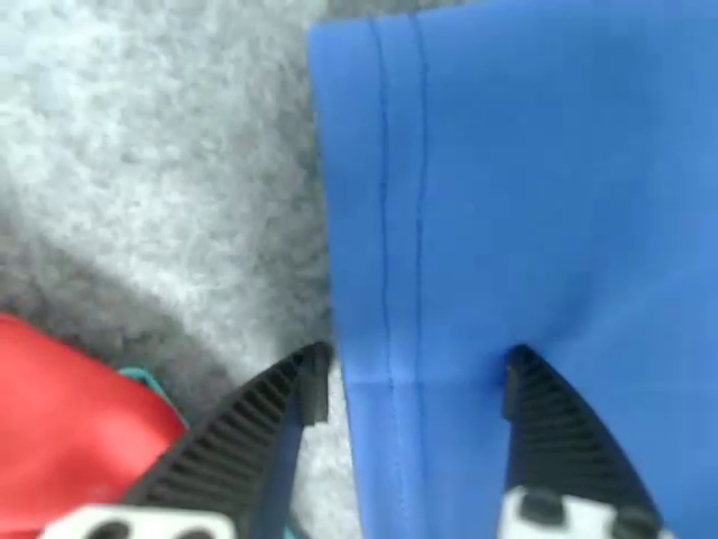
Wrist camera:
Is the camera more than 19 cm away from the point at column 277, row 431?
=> No.
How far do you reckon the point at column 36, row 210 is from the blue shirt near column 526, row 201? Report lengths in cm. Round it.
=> I get 10 cm.
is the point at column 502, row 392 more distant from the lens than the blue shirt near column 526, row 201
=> Yes.
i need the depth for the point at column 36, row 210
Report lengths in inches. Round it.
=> Its depth is about 4 in.
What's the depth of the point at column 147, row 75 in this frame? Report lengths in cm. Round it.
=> Estimated at 10 cm.
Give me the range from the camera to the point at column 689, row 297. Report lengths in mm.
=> Depth: 105 mm.
